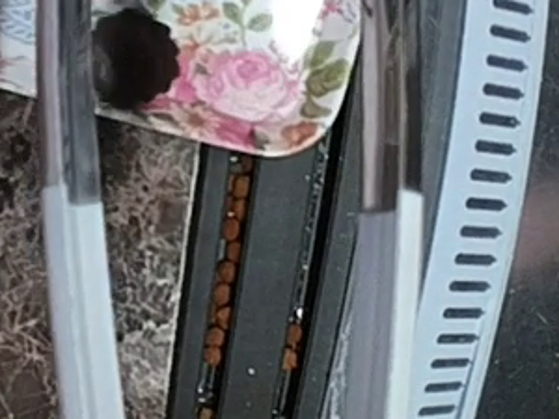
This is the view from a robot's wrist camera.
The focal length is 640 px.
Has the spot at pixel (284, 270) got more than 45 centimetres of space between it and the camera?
No
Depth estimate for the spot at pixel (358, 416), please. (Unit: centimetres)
I'd say 6.8 centimetres.
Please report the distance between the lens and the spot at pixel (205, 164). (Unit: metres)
I'd estimate 0.217 metres.
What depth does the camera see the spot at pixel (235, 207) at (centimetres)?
22.7 centimetres, roughly.
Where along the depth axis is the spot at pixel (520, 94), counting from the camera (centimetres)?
23.3 centimetres or so.
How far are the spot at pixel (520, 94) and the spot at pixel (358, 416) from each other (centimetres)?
Straight line: 19.7 centimetres.
